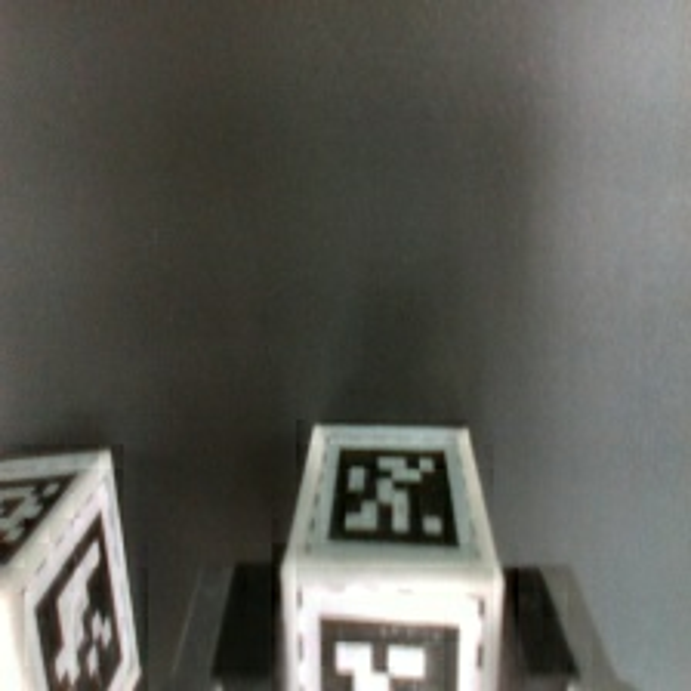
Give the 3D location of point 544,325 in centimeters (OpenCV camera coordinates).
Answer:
(3.7, -0.2, 9.4)

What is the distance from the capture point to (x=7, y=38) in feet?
0.30

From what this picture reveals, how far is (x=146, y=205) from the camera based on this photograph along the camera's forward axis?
94mm

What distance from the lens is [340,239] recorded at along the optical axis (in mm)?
94

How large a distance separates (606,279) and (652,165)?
14 millimetres

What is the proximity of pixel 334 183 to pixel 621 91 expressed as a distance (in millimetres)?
52

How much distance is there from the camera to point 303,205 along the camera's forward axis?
0.305 ft

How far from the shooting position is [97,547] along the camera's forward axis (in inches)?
3.81

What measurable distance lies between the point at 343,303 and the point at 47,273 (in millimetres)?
59

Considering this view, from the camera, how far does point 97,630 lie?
96mm

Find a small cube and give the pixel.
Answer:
[390,513]

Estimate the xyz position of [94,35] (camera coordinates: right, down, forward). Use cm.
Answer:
(-4.7, -3.1, 9.0)

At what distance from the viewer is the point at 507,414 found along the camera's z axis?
0.320 feet

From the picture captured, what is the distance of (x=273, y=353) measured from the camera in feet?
0.32

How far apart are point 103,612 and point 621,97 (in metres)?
0.11
